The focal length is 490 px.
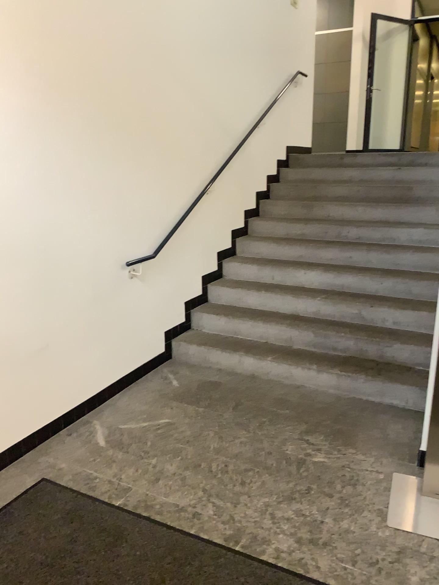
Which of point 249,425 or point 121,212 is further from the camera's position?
point 121,212

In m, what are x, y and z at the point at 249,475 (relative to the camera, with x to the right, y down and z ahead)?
(0.15, 0.94, 2.43)

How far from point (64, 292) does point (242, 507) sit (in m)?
1.49

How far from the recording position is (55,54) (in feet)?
8.27

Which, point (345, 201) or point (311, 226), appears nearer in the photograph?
point (311, 226)

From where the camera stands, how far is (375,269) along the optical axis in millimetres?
4062

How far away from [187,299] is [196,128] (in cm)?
140

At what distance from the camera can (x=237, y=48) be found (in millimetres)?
4469

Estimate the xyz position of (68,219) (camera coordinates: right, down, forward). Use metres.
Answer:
(-0.84, -0.37, 2.73)

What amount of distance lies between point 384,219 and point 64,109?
123 inches

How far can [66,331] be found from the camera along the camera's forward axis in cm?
282

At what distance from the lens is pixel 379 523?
2090 millimetres

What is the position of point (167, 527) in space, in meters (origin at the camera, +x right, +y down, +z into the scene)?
(-0.22, 1.03, 2.07)

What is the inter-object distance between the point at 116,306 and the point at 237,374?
102 centimetres

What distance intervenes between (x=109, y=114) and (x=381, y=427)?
247 cm

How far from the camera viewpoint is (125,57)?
9.90 ft

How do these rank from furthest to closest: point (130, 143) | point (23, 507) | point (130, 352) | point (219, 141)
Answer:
point (219, 141)
point (130, 352)
point (130, 143)
point (23, 507)

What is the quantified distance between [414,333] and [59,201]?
2.53 meters

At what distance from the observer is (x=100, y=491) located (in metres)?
2.31

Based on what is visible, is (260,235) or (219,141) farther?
(260,235)

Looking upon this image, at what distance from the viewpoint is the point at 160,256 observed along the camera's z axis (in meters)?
3.60

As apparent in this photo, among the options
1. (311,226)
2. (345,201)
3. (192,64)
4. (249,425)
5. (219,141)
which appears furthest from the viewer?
(345,201)

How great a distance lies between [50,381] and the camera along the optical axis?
9.02 ft
